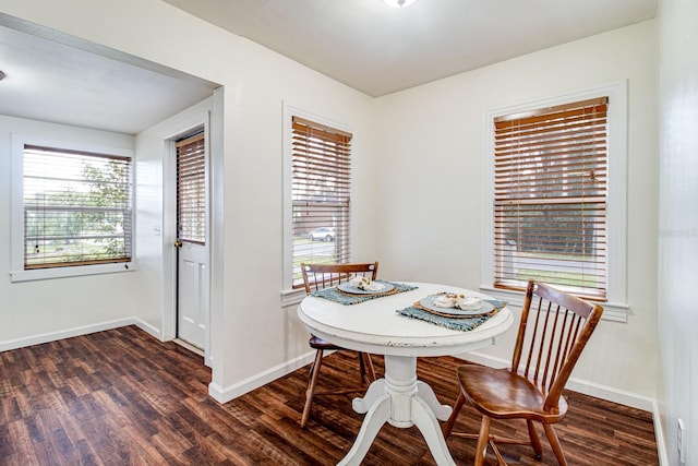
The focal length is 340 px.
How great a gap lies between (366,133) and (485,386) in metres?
2.57

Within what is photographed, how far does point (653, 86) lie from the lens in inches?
82.4

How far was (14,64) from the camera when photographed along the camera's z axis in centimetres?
233

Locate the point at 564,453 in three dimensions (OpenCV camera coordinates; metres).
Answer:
(1.13, 1.16, 1.79)

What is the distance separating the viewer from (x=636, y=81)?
84.8 inches

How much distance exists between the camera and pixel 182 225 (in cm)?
347

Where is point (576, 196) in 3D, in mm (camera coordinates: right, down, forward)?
(1575, -249, 2361)

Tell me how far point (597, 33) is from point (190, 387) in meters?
3.76

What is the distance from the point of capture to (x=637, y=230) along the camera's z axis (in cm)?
216

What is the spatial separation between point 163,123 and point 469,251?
3.29 m

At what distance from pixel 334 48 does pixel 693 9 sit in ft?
6.59

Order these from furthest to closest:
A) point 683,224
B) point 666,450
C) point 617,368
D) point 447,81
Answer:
point 447,81, point 617,368, point 666,450, point 683,224

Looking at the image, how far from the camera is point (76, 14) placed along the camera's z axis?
1649 millimetres

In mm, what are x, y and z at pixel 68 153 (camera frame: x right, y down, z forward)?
(-3020, -856, 3666)

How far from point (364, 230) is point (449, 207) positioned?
0.87 metres

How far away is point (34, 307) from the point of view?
346 cm

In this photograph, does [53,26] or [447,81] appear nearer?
[53,26]

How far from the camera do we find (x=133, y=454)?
5.94 ft

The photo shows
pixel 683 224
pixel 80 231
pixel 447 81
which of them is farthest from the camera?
pixel 80 231

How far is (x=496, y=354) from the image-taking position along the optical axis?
9.07ft

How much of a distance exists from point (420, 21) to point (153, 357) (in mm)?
3467

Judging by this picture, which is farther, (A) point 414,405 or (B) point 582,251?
(B) point 582,251
